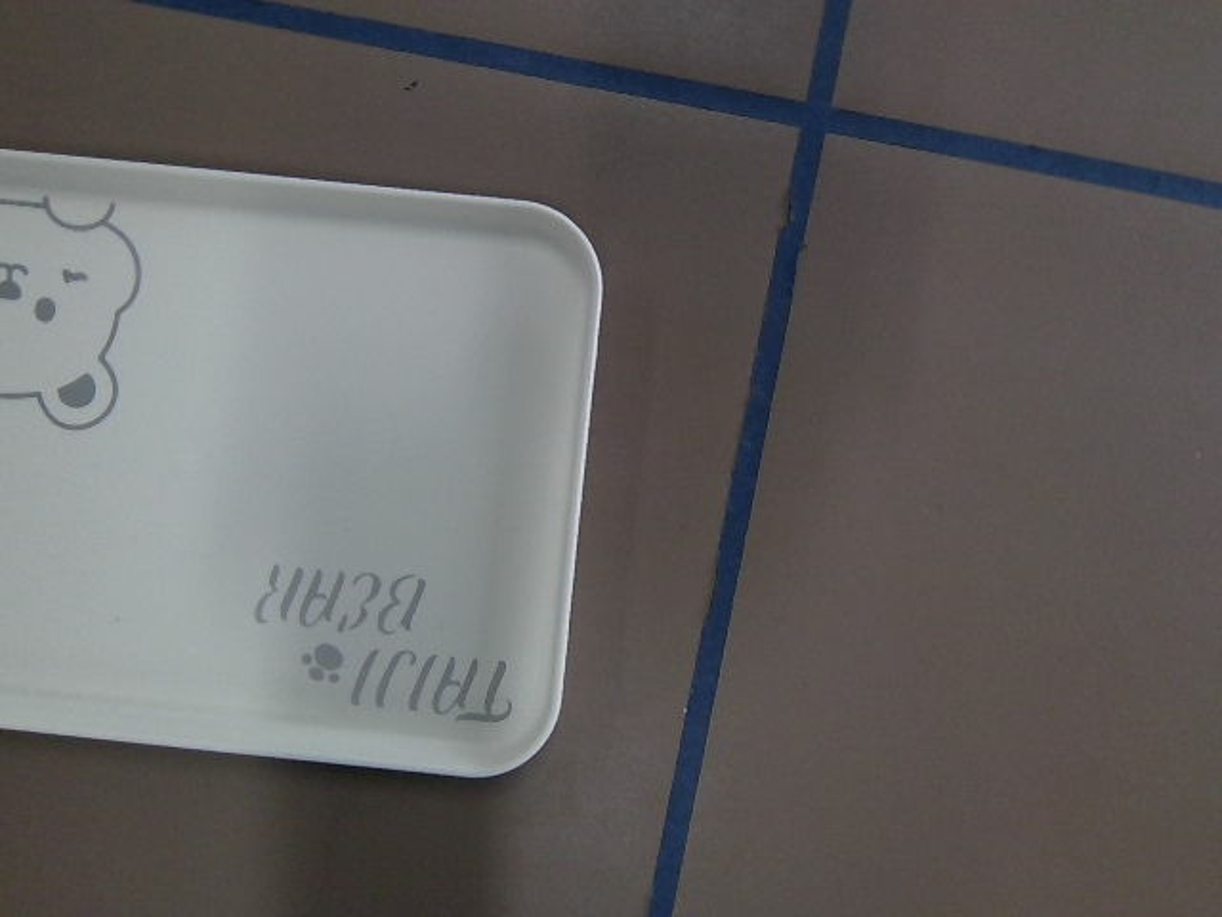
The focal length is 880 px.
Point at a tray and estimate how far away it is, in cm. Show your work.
Pixel: (294, 402)
Edge pixels: (248, 754), (305, 181)
Apparent size = √((305 − 248)² + (754 − 181)²) = 576 px
Real size ≈ 22.5 cm
Depth = focal length × real size ÷ apparent size = 880 × 22.5 ÷ 576 = 34.4 cm
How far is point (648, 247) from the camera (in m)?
0.350
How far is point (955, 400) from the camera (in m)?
0.352
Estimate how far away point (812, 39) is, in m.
0.349
